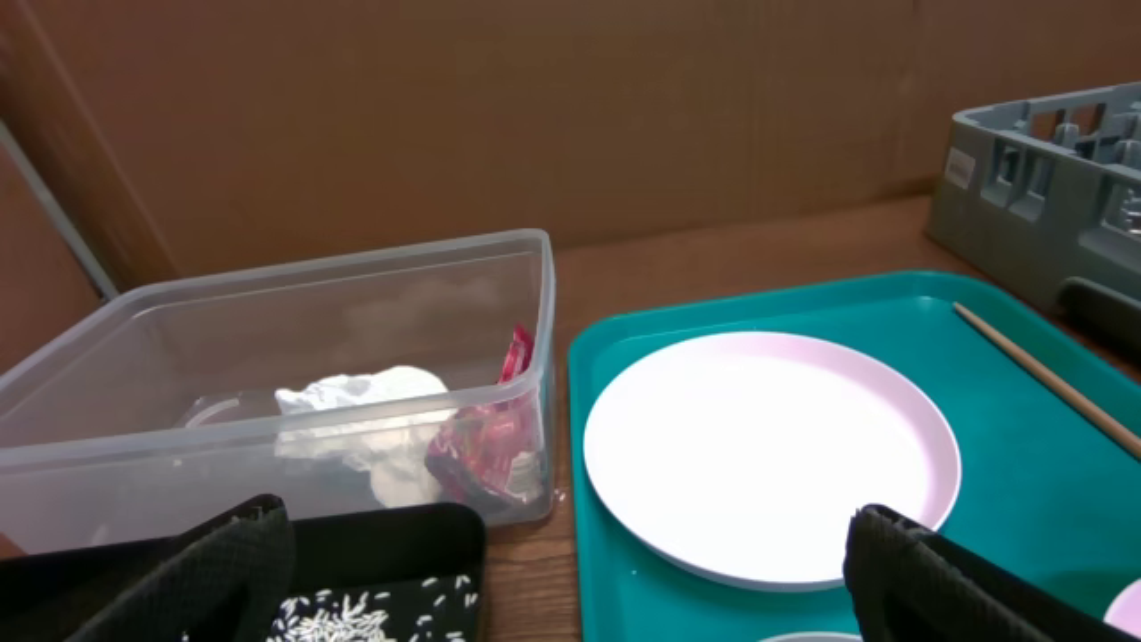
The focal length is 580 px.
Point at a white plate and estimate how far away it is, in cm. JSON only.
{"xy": [762, 430], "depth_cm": 33.0}
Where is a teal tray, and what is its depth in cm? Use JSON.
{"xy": [1047, 509], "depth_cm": 26.5}
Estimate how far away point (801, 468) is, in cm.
30.3
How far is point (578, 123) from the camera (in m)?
0.556
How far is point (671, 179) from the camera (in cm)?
58.4
